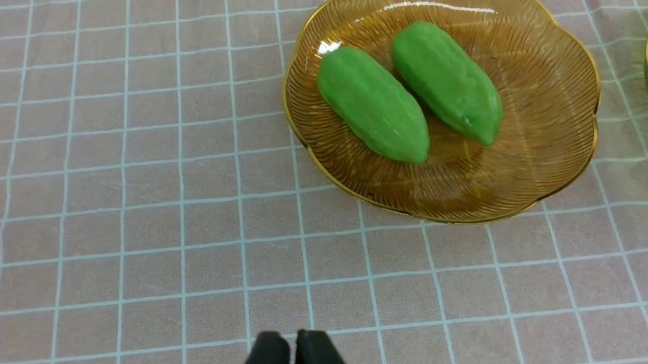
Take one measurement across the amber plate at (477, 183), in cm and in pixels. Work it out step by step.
Real size ≈ 24.1 cm
Edges: (285, 111), (596, 111)
Size in pixels = 596 - 285 = 311 px
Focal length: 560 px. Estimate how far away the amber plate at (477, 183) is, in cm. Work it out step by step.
Distance = focal length × real size / size in pixels = 560 × 24.1 / 311 = 43.4 cm
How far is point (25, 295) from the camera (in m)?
0.431
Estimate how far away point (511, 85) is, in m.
0.490
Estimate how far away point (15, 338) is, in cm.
41.7
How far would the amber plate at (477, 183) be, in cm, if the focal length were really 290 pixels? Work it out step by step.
Distance = focal length × real size / size in pixels = 290 × 24.1 / 311 = 22.5 cm
